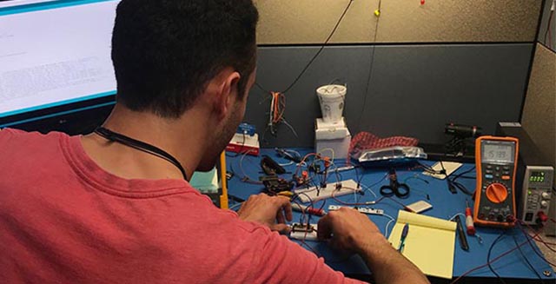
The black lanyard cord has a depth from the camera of one hundred seventeen centimetres.
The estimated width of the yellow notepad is eleven centimetres.
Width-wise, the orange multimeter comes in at eight centimetres.
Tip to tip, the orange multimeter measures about nineteen centimetres.
